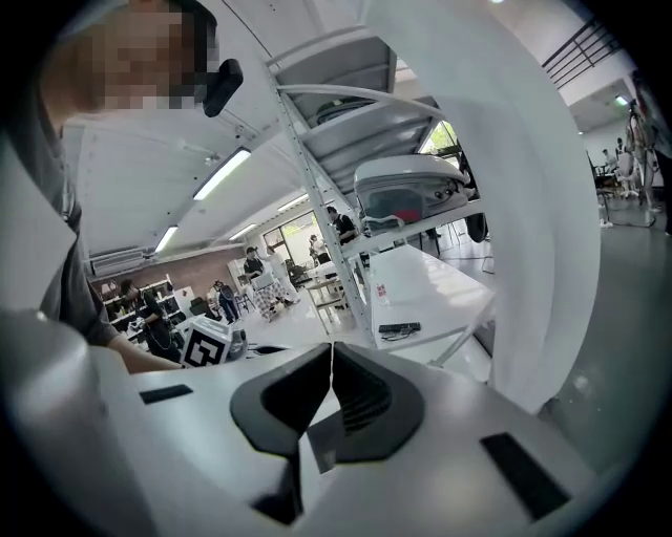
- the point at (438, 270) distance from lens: 1.02 m.
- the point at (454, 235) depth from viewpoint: 2.77 m.
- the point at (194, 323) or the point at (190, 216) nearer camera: The point at (194, 323).
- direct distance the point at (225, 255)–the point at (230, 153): 3.39 m.
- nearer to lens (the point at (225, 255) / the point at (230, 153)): The point at (230, 153).
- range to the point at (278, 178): 3.07 m.
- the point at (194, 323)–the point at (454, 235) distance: 3.74 m.
